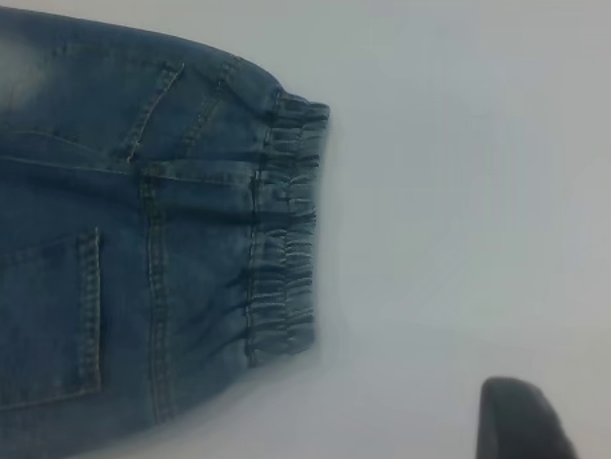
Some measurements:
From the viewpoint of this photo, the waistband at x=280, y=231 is 0.54 m away.
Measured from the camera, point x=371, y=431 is 0.45 m away.
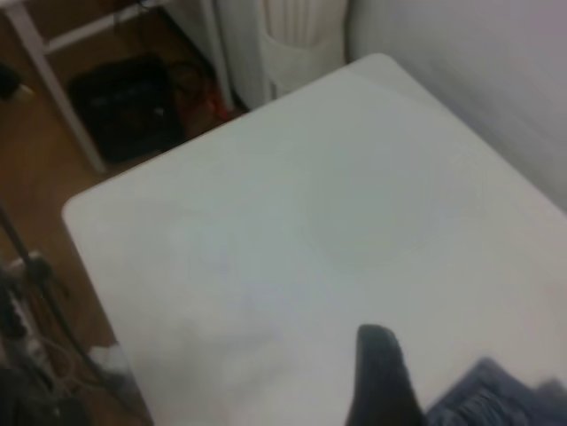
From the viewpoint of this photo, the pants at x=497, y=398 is 0.60 m away.
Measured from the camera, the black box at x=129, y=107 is 1.77 m away.
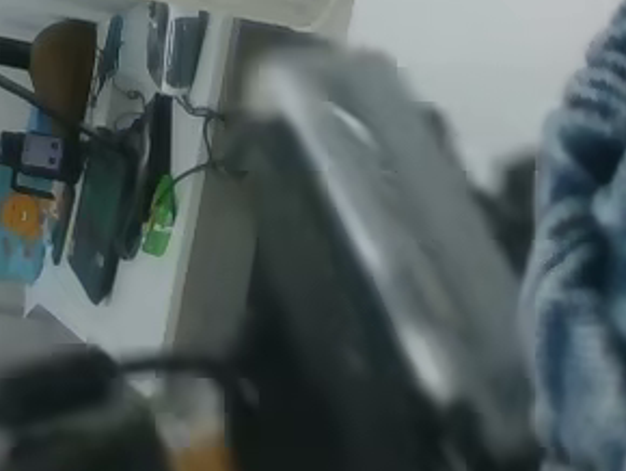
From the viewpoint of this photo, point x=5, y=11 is 2.97 m away.
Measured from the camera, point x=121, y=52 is 2.28 m away.
